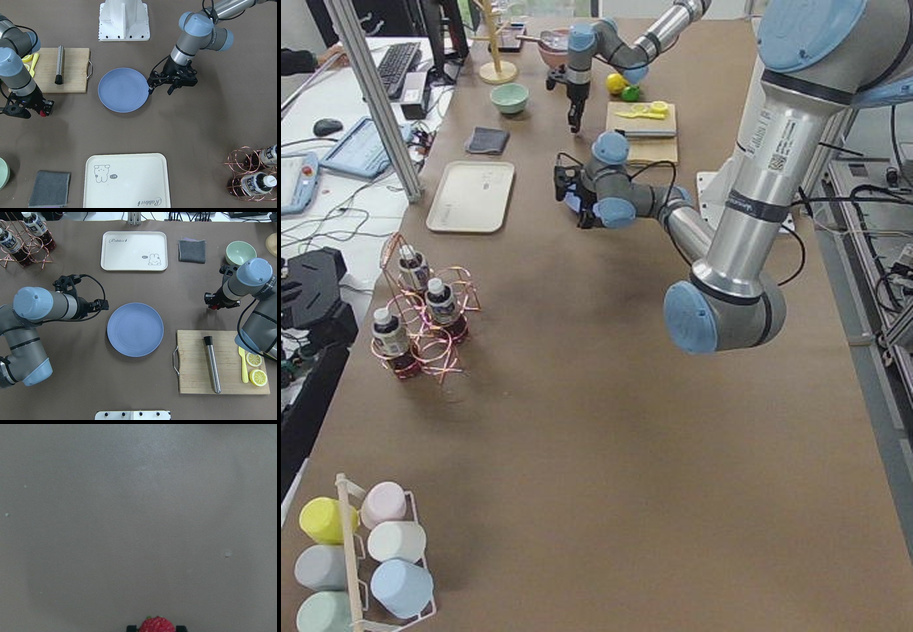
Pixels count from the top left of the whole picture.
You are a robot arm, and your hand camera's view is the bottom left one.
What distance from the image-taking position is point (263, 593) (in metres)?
0.164

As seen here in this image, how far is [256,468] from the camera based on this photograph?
0.570 ft

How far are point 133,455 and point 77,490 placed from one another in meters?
0.059

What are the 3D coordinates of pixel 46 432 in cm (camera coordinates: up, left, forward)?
(8.7, 8.4, 18.2)

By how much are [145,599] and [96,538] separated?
65mm

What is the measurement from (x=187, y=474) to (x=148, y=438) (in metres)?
0.048

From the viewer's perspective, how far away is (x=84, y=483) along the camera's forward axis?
0.579 ft

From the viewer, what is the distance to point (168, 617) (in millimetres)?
164

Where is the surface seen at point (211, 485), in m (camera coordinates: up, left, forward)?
(0.036, -0.063, 0.173)

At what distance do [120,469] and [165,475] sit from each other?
0.132 feet

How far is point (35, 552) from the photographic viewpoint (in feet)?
0.566

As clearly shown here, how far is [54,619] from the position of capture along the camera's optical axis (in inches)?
6.57

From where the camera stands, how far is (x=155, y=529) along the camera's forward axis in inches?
6.74

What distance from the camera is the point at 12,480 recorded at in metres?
0.179
